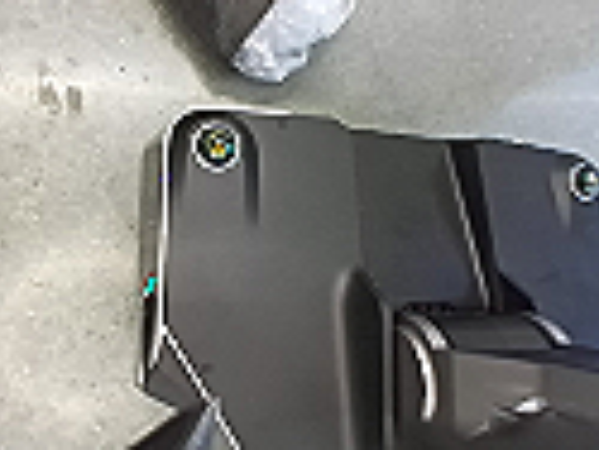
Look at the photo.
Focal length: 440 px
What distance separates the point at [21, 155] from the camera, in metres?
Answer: It's roughly 0.687 metres from the lens.
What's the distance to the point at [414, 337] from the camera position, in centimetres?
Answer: 43.0 centimetres from the camera.
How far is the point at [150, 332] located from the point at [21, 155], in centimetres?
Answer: My estimate is 44.3 centimetres.
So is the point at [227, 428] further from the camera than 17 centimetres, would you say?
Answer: Yes
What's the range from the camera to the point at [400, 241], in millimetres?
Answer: Estimated at 577 millimetres.
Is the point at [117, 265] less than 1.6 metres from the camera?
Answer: Yes
